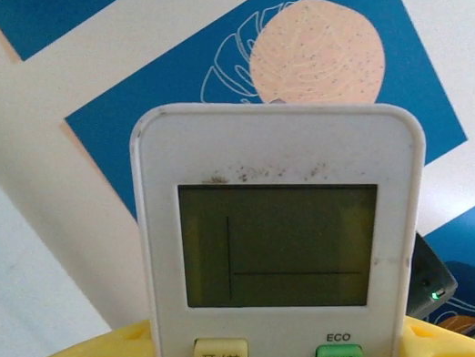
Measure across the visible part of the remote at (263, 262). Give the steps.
Real size ≈ 4.9 cm
Endpoints: (146, 262), (409, 262)
Size in pixels = 409 - 146 = 263 px
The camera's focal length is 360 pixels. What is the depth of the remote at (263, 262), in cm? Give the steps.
Depth = focal length · real size / size in pixels = 360 · 4.9 / 263 = 6.7 cm
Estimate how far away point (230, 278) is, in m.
0.066
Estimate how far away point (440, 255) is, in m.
0.737
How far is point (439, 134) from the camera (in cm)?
67.5
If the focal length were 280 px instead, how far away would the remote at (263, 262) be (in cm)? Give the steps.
Depth = focal length · real size / size in pixels = 280 · 4.9 / 263 = 5.2 cm
